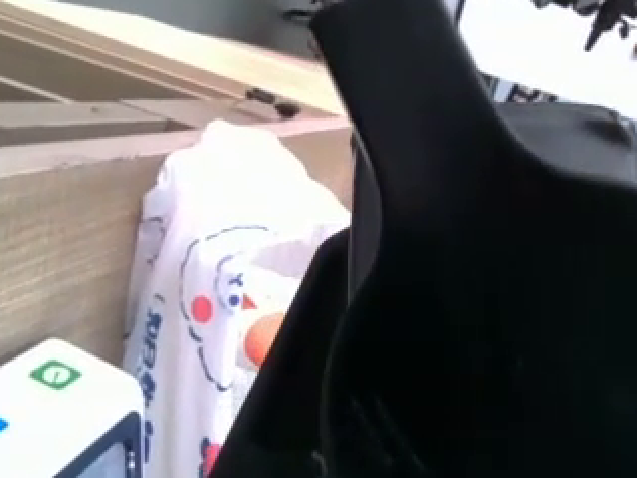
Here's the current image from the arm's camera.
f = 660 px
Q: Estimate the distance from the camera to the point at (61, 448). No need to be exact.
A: 28 cm
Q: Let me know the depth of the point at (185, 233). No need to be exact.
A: 37 cm
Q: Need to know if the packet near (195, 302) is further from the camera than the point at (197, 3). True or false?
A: false
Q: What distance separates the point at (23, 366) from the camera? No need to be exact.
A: 31 cm
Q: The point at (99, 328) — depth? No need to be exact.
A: 39 cm
